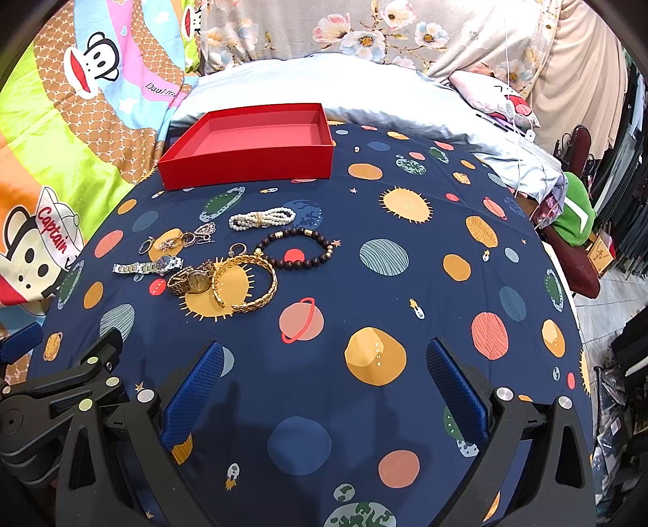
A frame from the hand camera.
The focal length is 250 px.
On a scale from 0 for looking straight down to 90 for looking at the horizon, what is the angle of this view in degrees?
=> 39 deg
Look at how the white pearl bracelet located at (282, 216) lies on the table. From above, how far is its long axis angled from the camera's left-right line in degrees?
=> 12 deg
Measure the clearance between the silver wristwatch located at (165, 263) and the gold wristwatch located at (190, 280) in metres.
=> 0.014 m
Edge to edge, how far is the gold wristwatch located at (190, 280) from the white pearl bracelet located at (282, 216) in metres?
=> 0.048 m
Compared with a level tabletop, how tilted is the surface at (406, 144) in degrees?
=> 0 deg
